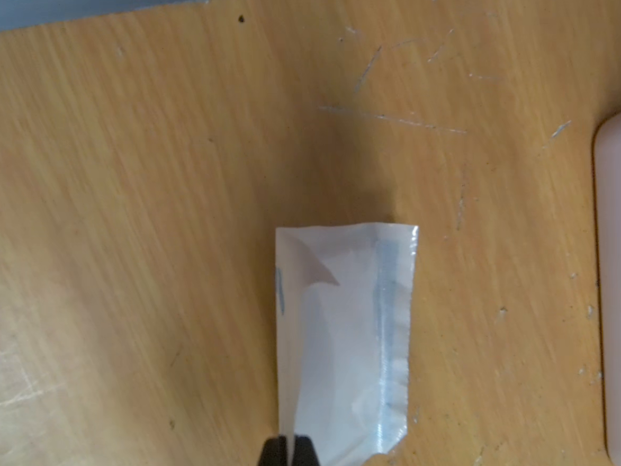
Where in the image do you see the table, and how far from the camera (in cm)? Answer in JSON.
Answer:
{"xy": [34, 262], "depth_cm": 11.4}

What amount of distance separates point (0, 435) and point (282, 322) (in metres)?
0.10

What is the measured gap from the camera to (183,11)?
14.4 centimetres

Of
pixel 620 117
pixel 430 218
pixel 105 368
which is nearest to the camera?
pixel 105 368

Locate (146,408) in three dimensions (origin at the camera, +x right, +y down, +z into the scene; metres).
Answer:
(-0.060, 0.061, 0.123)

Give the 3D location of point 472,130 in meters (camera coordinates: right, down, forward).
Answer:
(0.085, -0.051, 0.201)

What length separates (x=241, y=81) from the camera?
0.15 metres

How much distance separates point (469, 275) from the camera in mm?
194

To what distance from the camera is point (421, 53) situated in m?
0.19

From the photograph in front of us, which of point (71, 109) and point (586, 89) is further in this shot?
point (586, 89)

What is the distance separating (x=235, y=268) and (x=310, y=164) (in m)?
0.06

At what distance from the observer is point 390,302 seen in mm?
168

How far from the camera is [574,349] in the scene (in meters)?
0.22

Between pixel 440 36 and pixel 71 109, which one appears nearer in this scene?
pixel 71 109

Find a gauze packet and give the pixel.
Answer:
(349, 340)

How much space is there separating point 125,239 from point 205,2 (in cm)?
9.6

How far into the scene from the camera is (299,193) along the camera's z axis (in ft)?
0.51

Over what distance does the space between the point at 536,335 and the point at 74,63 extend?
256 mm

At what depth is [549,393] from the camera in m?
0.21
